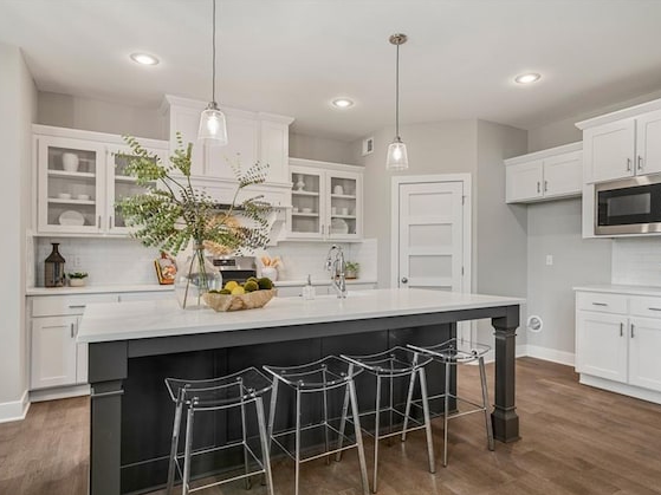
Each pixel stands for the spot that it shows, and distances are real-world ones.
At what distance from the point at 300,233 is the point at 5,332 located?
2.88 metres

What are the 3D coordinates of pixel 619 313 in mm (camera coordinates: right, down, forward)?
(2472, 567, 3686)

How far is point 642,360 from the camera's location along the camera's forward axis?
3508 mm

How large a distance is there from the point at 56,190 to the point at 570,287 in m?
5.20

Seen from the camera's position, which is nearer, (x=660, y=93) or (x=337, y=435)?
(x=337, y=435)

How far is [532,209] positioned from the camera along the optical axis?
16.9ft

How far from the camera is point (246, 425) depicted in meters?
2.46

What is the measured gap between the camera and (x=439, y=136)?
4.98 metres

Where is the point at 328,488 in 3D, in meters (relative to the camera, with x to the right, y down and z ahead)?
(-0.01, 1.24, 2.26)

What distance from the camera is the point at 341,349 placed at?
276 centimetres

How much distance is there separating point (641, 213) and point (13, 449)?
490 cm

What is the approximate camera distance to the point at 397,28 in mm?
3003

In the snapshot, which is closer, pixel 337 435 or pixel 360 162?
pixel 337 435

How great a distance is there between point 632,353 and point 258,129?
4064mm

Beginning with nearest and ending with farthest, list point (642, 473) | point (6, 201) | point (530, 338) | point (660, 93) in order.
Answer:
point (642, 473) → point (6, 201) → point (660, 93) → point (530, 338)

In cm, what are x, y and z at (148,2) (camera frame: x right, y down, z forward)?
(-111, -150, 275)

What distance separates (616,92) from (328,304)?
3515 millimetres

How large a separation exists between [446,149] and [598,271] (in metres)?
2.04

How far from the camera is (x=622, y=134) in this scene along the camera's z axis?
374cm

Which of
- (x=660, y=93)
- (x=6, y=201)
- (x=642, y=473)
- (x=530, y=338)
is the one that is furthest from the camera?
(x=530, y=338)

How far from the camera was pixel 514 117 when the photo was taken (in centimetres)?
480

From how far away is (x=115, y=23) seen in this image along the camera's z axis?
2.99 m

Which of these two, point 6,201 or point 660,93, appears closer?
point 6,201
